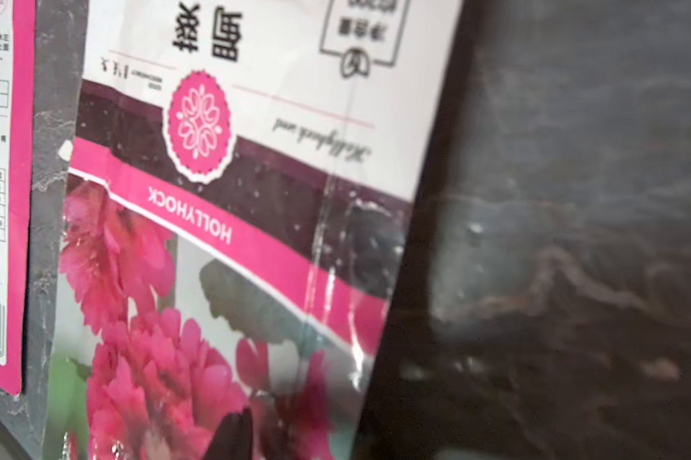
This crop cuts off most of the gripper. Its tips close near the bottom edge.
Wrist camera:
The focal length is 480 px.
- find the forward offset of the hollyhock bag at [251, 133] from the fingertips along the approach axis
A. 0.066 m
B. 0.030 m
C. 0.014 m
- B
